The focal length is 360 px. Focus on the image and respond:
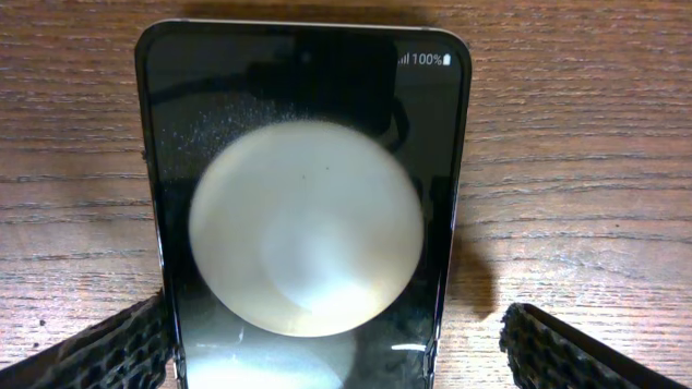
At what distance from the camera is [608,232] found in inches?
3.89

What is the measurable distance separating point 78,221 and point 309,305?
0.06m

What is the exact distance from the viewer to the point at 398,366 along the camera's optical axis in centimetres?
9.8

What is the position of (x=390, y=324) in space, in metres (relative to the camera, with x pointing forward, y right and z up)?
(0.094, 0.012, -0.035)

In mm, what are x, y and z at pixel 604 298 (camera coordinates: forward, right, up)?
(104, 77, -31)

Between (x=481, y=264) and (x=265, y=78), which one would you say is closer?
(x=265, y=78)

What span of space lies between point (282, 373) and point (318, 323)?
0.064 ft

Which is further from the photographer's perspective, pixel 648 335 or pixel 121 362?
pixel 648 335

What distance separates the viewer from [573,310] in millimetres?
105

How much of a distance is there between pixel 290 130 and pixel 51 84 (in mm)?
57

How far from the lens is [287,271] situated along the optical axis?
8.7 cm

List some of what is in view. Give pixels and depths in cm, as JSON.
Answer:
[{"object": "phone", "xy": [305, 217], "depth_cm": 8.4}]

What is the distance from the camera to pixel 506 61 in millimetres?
85

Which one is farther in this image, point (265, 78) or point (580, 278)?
point (580, 278)

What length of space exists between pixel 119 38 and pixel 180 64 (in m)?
0.02

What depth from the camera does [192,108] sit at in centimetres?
7.7

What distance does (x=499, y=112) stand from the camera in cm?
8.8

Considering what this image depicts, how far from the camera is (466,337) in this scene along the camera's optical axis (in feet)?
0.34
